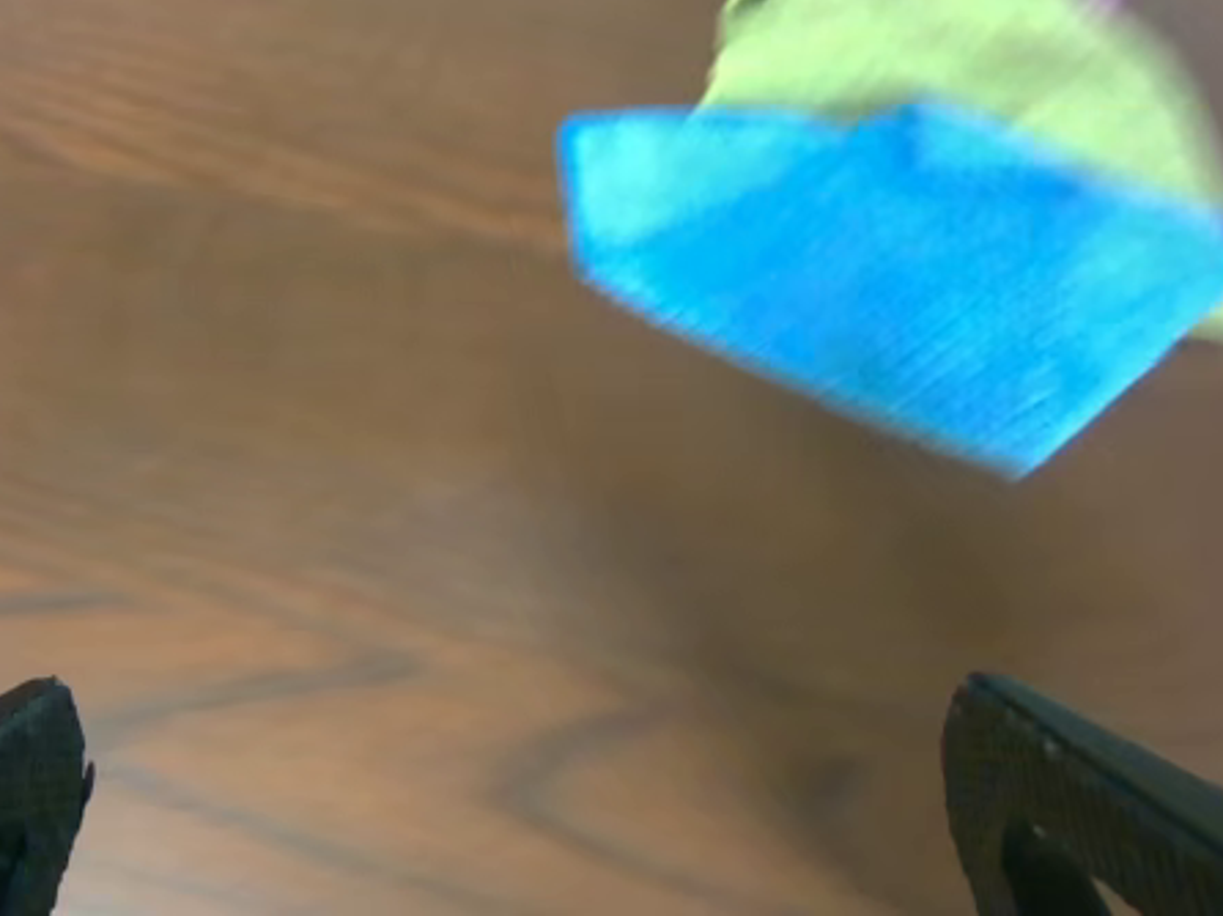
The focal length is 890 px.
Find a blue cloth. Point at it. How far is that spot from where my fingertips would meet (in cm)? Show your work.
Where the fingertips would meet: pixel (497, 744), depth ≈ 9.5 cm
Blue cloth: pixel (911, 267), depth ≈ 36.5 cm
Ahead = object depth - fingertip depth = 36.5 - 9.5 = 27.0 cm
Right of the fingertips ≈ 17.0 cm
Down from the fingertips ≈ -9.7 cm
Distance = √(ahead² + right² + down²) = √(27.0² + 17.0² + (-9.7)²) = 33.3 cm
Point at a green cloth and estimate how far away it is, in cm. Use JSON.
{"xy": [881, 15], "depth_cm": 38.4}
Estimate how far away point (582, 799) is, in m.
0.29
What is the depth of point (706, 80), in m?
0.44
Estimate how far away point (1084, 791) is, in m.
0.07
